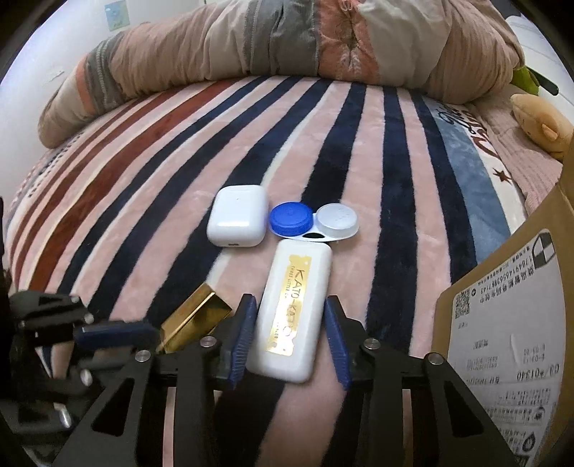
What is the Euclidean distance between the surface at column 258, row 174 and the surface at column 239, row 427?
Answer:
194 millimetres.
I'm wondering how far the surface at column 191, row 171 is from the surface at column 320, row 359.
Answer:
205 millimetres.
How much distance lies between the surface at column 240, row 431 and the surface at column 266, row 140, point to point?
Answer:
259 millimetres.
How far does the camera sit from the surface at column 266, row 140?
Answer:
227 millimetres.
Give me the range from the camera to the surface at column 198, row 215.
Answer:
170 millimetres.
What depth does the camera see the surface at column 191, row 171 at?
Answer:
205 millimetres.
